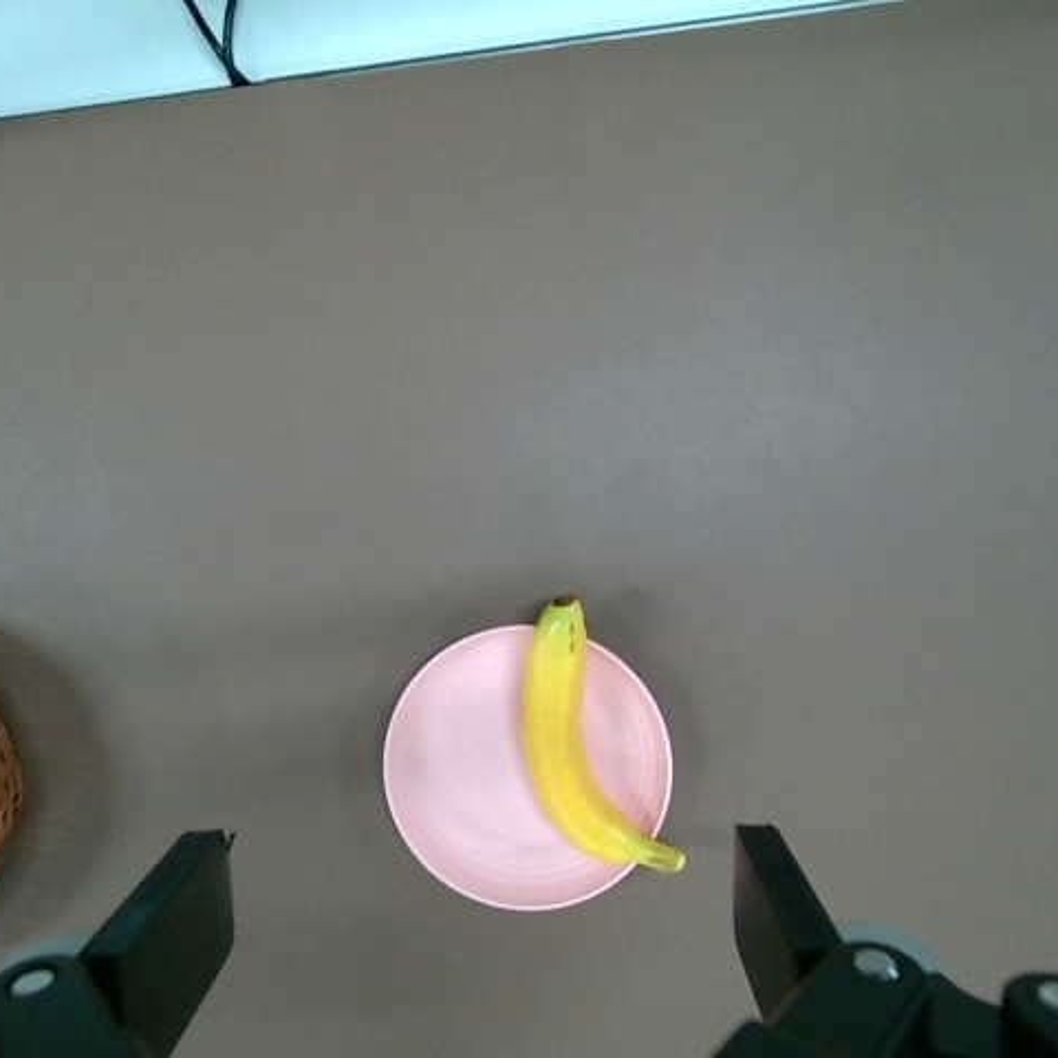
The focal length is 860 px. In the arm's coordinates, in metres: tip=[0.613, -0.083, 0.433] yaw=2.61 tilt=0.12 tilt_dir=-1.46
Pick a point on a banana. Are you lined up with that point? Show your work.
Banana: at (576, 743)
Where the gripper would land: (561, 614)
Offset right in the picture ≈ 0.008 m
Offset up in the picture ≈ -0.092 m
Picture right, in the arm's axes = (cos(yaw), sin(yaw)) = (cos(2.61), sin(2.61)) = (-0.862, 0.507)
Picture up, in the arm's axes = (-sin(yaw), cos(yaw)) = (-0.507, -0.862)
Move = offset right × picture right + offset up × picture up = 0.008 × (-0.862, 0.507) + (-0.092) × (-0.507, -0.862) = (0.040, 0.083) m
New position = tip + move = (0.613, -0.083) + (0.040, 0.083) = (0.653, 0.000) m
Length of the move = √(0.040² + 0.083²) = 0.092 m
Lined up (within 0.02 m)? 0.092 ≥ 0.02, so no
